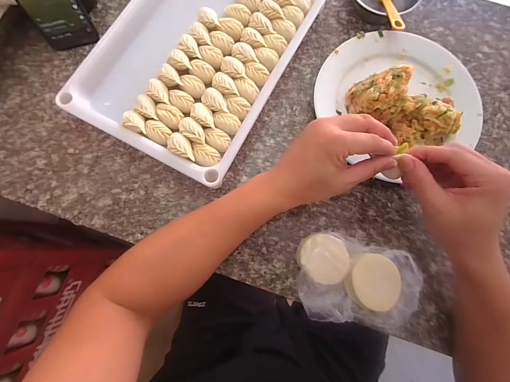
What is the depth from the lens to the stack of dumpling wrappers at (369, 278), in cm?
34.2
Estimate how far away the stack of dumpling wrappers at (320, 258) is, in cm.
34.6
